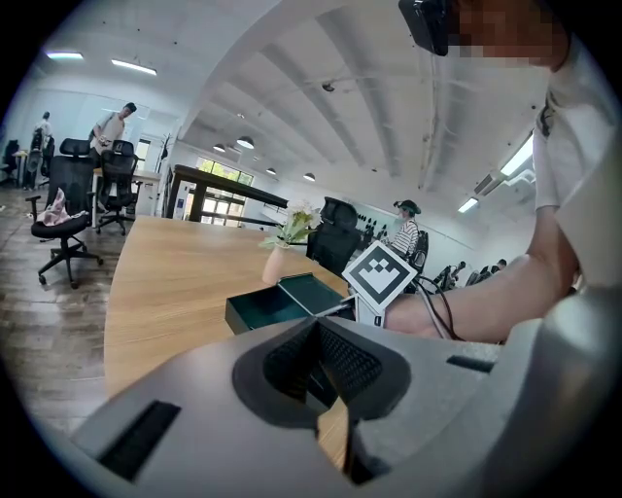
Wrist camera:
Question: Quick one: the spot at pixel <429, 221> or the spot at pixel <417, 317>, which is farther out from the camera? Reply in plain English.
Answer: the spot at pixel <429, 221>

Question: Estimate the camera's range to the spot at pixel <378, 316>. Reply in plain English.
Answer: Approximately 14 centimeters.

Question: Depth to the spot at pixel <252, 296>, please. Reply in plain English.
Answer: I'd estimate 29 centimeters.

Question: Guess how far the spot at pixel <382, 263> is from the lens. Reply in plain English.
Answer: That's 16 centimeters.

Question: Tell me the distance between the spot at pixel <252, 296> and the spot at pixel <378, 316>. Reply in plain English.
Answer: Straight line: 25 centimeters.

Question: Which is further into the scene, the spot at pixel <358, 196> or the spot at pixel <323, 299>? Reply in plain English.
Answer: The spot at pixel <358, 196>, it's more distant.

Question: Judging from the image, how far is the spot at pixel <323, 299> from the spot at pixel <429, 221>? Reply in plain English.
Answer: Roughly 581 centimeters in a straight line.

